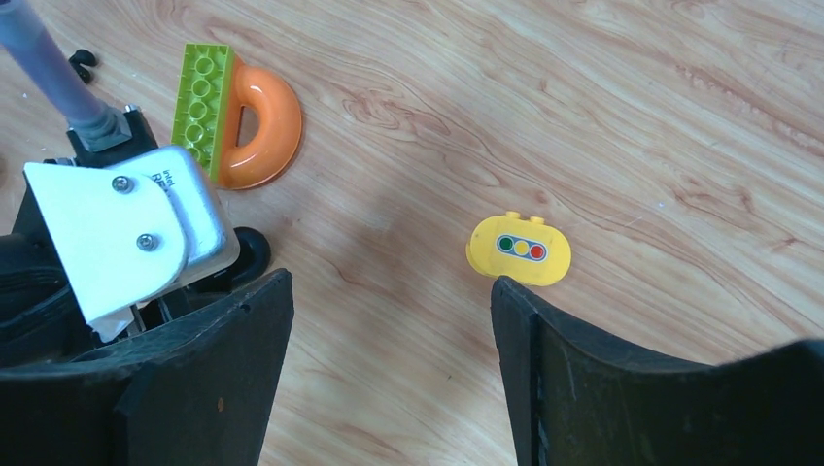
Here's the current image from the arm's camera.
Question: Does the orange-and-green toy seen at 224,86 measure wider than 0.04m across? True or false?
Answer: True.

